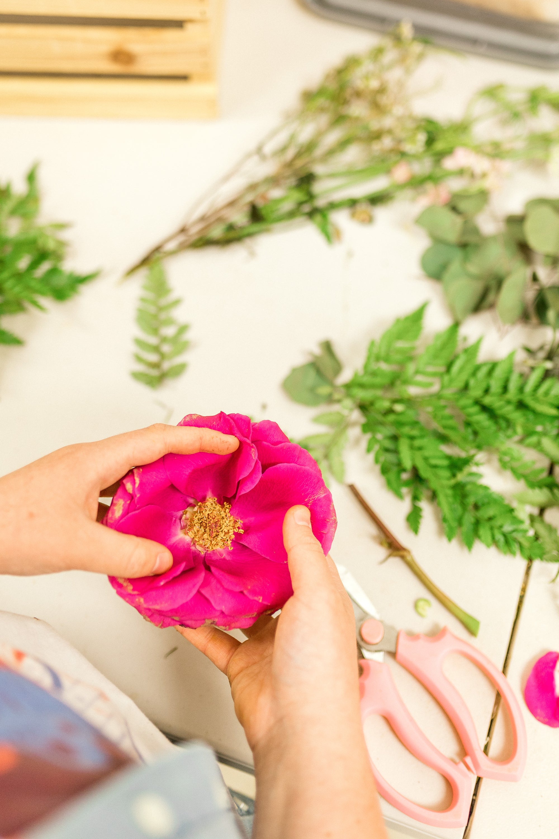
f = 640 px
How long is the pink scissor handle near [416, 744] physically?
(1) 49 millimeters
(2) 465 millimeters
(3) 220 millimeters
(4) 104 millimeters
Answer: 4
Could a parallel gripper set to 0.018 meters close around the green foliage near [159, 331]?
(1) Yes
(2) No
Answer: 2
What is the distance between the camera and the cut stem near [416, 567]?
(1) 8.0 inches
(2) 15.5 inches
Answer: 2
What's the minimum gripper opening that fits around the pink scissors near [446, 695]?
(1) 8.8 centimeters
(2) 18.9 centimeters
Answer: 1
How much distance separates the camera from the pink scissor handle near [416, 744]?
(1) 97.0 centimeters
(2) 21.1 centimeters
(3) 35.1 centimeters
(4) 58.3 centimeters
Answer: 3
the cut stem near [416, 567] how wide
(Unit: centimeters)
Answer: 0.6 centimeters.
